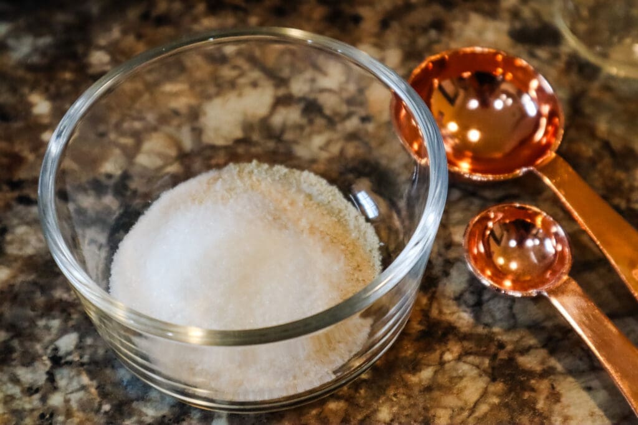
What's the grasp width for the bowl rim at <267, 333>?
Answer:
~0.096 m
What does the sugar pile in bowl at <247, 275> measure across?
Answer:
~0.067 m
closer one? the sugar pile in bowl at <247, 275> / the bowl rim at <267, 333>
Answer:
the bowl rim
